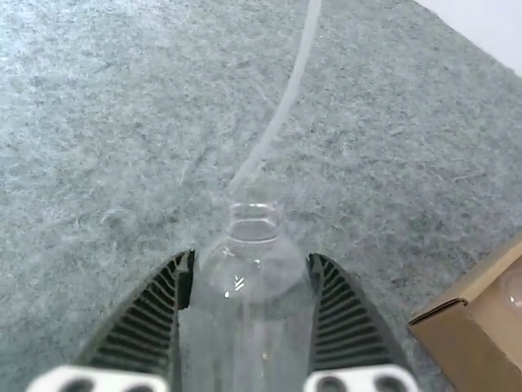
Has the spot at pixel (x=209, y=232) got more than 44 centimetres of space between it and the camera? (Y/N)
N.

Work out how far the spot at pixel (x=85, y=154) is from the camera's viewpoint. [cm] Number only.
24.3

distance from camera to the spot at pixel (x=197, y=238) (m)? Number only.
0.222

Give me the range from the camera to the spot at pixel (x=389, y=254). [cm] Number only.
24.0

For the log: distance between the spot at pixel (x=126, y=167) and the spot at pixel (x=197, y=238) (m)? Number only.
0.070

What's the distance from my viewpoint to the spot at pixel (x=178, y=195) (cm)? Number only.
23.7

